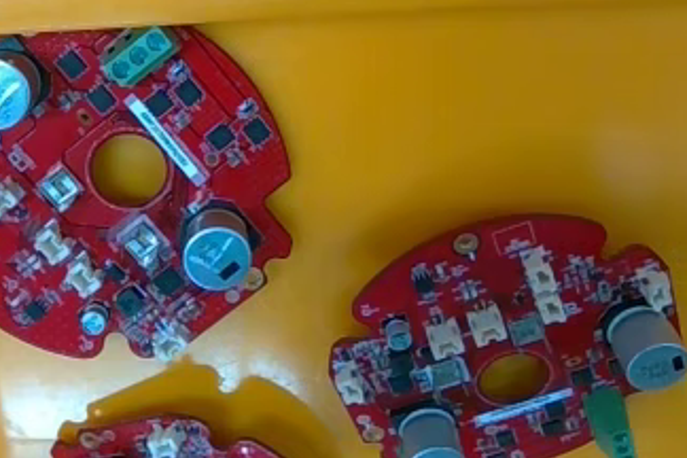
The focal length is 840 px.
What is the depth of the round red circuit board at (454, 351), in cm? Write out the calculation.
Physical size: about 9.0 cm
Endpoints: (331, 374), (675, 311)
Apparent size = sqrt((675 - 331)^2 + (374 - 311)^2) = 350 px
Distance = focal length * physical size / apparent size = 840 * 9.0 / 350 = 21.6 cm
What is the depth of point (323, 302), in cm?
22.7
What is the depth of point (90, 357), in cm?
22.1
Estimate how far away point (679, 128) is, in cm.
20.7
